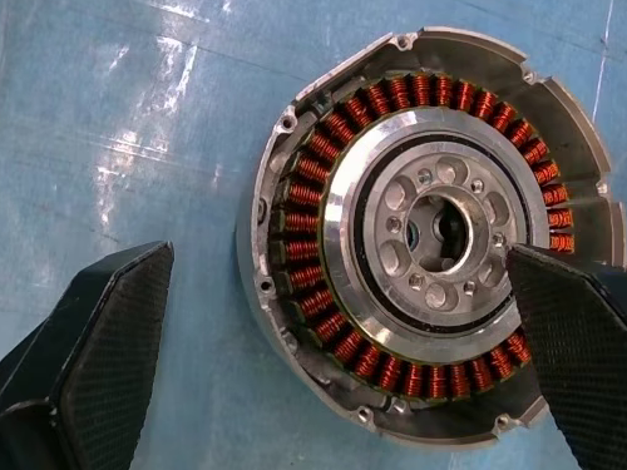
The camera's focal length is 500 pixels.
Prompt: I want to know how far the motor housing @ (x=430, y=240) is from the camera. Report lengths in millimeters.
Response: The depth is 128 mm.

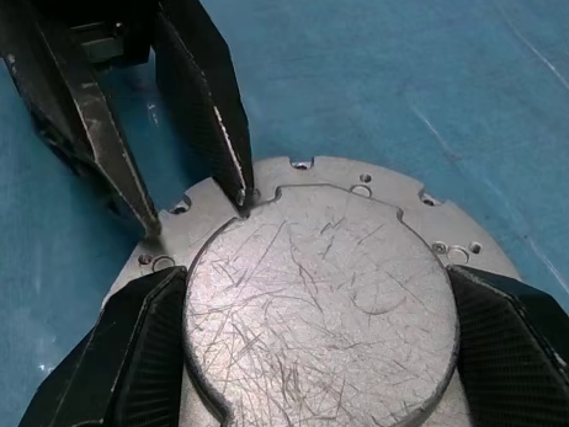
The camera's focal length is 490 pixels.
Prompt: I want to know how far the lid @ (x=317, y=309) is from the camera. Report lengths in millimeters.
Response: The depth is 93 mm.

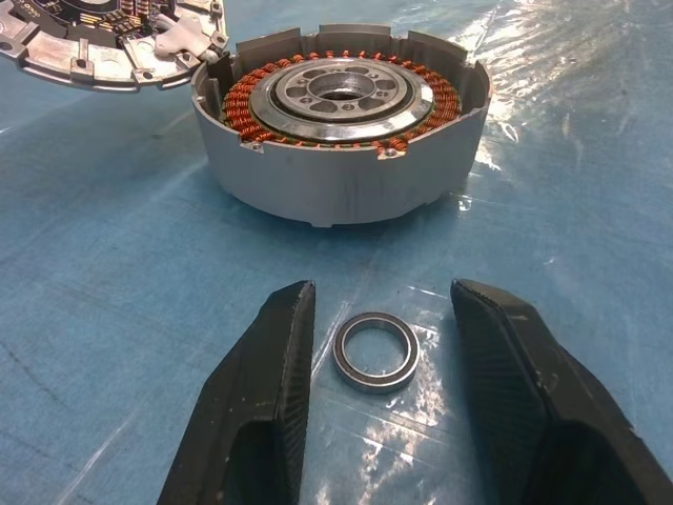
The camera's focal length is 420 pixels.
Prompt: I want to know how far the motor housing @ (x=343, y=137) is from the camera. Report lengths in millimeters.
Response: The depth is 116 mm.

